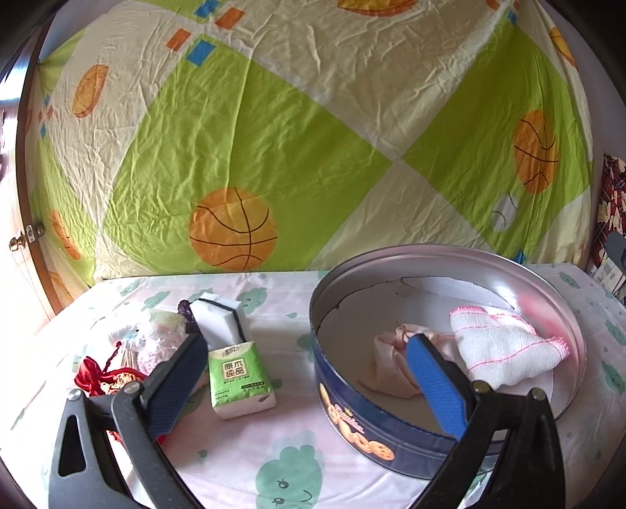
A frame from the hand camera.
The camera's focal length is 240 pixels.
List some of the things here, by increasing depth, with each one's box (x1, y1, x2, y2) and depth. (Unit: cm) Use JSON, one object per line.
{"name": "white cloth", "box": [359, 324, 452, 398], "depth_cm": 16.5}
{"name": "green tissue pack", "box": [209, 341, 277, 419], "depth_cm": 17.0}
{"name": "white sponge", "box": [190, 292, 252, 351], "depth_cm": 21.6}
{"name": "round blue cookie tin", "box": [310, 244, 586, 480], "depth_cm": 28.9}

